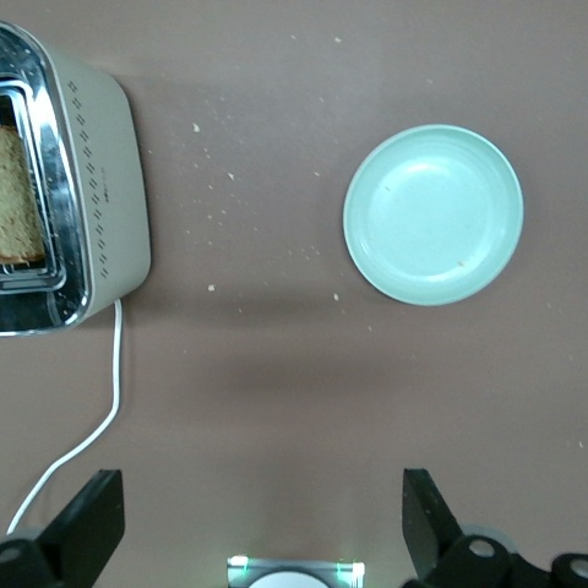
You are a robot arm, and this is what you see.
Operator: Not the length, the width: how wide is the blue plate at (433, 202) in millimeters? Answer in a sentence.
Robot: The span of the blue plate at (433, 202) from edge to edge is 197 millimetres.
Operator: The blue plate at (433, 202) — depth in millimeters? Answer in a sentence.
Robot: The blue plate at (433, 202) lies at roughly 541 millimetres from the camera.
